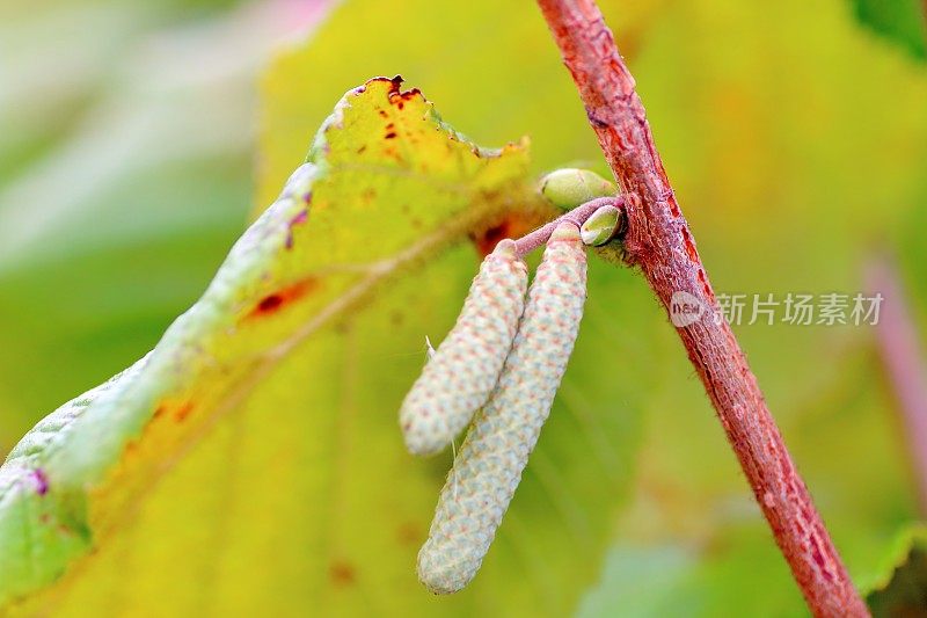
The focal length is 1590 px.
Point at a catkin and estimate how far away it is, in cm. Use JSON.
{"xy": [509, 421], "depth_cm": 9.2}
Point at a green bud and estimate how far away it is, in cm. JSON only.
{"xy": [575, 187], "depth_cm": 10.3}
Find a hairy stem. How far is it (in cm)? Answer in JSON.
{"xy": [569, 216], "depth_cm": 9.6}
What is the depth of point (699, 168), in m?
0.15
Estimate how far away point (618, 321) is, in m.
0.12
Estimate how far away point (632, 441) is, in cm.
12.3
